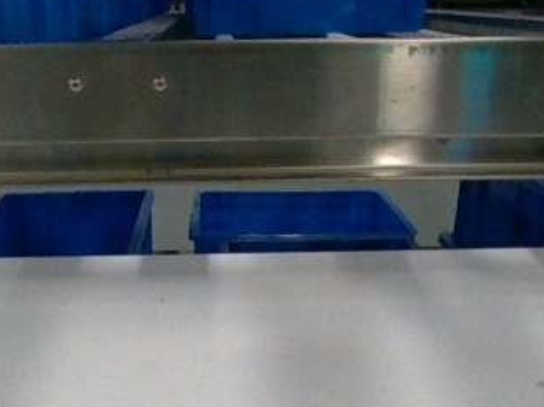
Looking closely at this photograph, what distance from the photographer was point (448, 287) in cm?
54.3

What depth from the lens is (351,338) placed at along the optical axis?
477 millimetres

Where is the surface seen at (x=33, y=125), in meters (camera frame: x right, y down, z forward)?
(-0.161, -0.053, 0.473)

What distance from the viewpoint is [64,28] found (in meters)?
0.548

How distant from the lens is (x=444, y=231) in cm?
123.1

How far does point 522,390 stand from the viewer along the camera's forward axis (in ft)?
1.424

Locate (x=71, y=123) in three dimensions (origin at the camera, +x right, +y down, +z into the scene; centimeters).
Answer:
(-13.6, -5.4, 47.6)

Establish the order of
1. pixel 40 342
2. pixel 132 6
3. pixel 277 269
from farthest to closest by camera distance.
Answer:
pixel 132 6
pixel 277 269
pixel 40 342

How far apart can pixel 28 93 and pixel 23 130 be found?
0.026 meters

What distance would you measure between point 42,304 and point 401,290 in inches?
10.57

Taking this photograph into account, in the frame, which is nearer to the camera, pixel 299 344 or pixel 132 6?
pixel 299 344

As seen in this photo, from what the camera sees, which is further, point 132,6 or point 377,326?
point 132,6

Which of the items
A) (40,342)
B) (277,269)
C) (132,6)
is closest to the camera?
(40,342)

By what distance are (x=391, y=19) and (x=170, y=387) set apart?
0.689m

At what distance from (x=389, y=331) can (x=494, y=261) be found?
142 millimetres

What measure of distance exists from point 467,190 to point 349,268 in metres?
0.561

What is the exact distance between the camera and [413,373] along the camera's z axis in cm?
44.5

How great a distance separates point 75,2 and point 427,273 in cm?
35.5

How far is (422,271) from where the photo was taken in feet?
1.843

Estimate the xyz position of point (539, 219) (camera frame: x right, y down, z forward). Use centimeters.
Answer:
(32.8, 2.2, 88.6)

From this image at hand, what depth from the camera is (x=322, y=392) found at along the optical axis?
1.395 ft

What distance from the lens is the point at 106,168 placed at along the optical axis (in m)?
0.492
